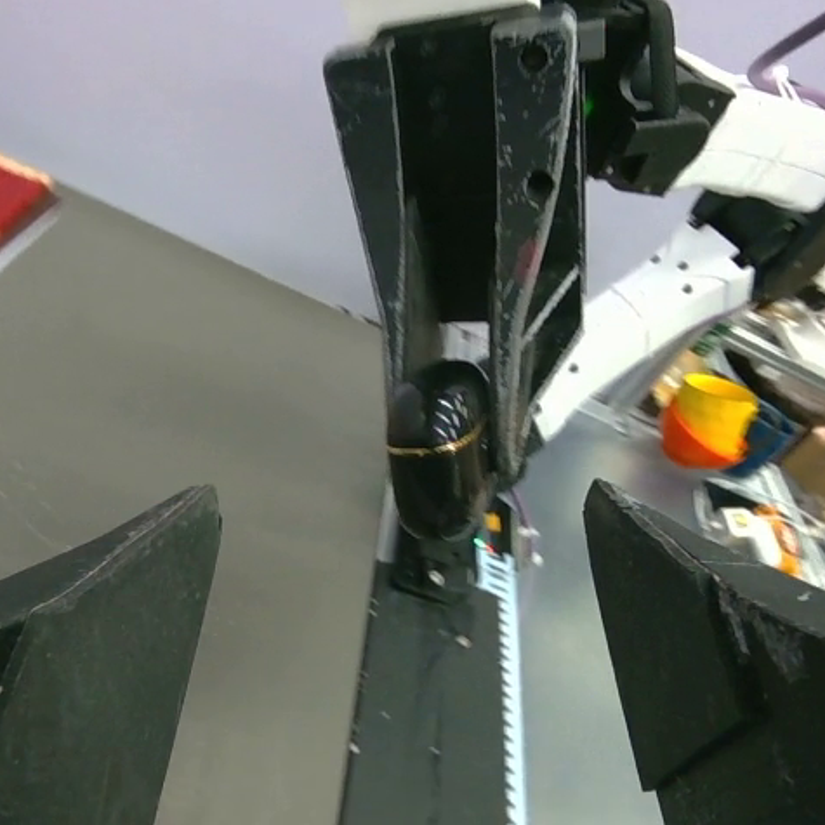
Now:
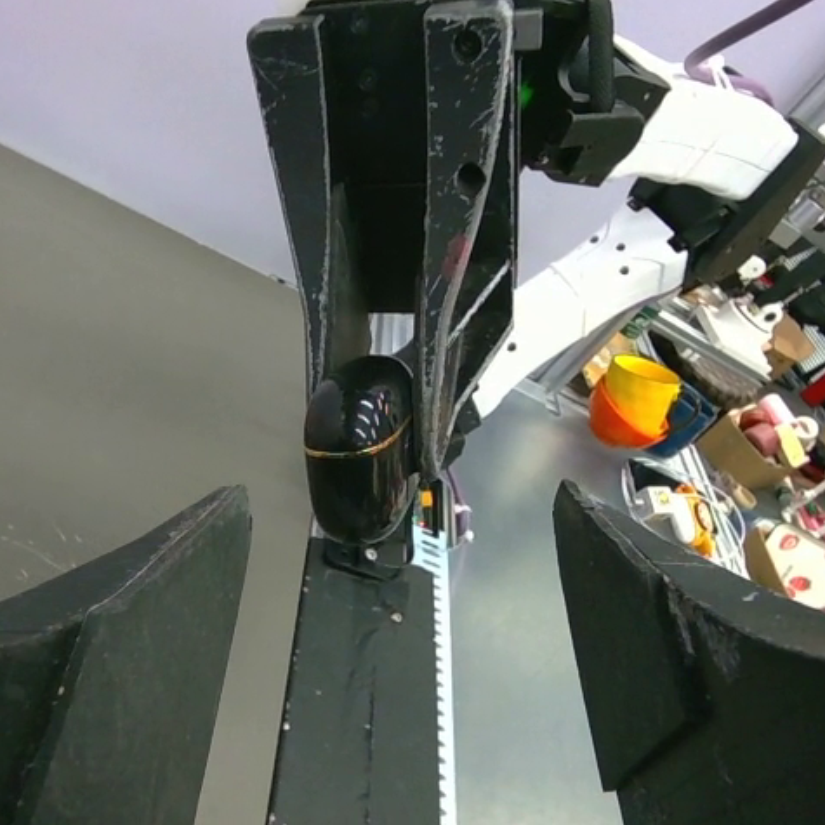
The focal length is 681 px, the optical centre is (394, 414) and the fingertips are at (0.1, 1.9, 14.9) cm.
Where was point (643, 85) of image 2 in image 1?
[707, 92]
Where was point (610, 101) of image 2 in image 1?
[674, 107]
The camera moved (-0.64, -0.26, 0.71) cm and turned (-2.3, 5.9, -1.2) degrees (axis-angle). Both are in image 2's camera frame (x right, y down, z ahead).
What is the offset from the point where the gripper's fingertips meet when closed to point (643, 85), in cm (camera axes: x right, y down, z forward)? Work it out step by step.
Same point in image 1: (707, 92)
Lens distortion: small
With the camera's turn undone = (707, 92) rotated by (2.3, -5.9, 1.2) degrees = (637, 78)
Shift in y = 78 - 85 = -7 px, too small to triangulate
Depth by eye ~ 31.2 cm
Right of the camera ~ 11.6 cm
Down from the camera ~ -15.2 cm
From the fingertips = (right, down, depth) - fingertips = (11.6, -15.2, 31.2) - (0.1, 1.9, 14.9) = (11.5, -17.1, 16.3) cm
Is that point where the fingertips would close? no
